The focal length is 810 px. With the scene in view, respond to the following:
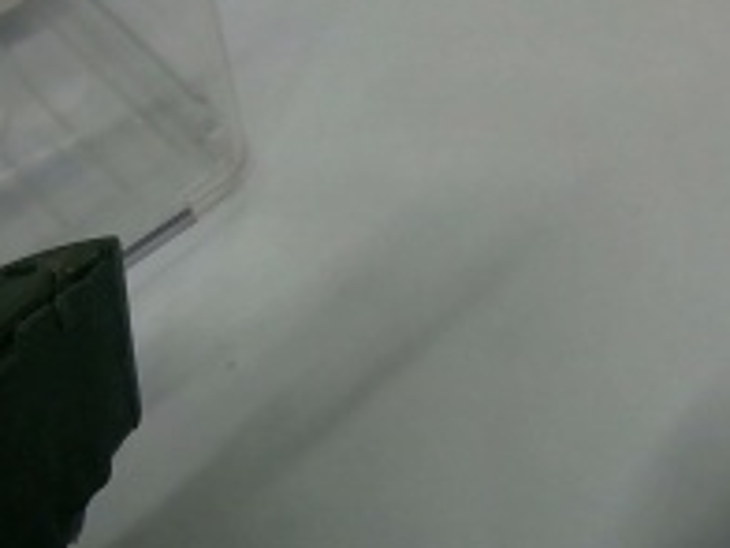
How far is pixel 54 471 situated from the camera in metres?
0.08

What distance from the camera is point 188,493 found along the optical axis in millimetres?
109

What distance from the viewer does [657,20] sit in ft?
0.50

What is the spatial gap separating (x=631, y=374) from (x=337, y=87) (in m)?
0.07

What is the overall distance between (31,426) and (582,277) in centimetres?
8.1

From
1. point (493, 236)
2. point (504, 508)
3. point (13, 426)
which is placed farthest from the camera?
point (493, 236)

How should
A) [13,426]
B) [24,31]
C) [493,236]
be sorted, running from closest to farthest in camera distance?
[13,426], [493,236], [24,31]

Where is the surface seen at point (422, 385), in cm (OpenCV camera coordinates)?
(0.9, 1.6, 11.6)

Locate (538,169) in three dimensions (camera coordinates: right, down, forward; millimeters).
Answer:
(29, -18, 134)

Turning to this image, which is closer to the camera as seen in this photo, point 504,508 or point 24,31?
point 504,508

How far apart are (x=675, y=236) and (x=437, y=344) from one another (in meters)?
0.04

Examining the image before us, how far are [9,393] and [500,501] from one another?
0.207 feet

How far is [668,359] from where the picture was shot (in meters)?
0.12

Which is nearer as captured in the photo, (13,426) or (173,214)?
(13,426)

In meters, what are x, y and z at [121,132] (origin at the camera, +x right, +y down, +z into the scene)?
(-0.040, -0.024, 0.139)

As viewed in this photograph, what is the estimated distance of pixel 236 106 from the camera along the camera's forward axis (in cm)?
14.2

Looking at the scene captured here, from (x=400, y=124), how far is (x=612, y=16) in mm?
50

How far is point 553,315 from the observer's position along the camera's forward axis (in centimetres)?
12.1

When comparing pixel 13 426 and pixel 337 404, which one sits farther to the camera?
pixel 337 404

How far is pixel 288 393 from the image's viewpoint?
116mm

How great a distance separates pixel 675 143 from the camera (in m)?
0.14

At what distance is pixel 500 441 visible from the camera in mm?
112
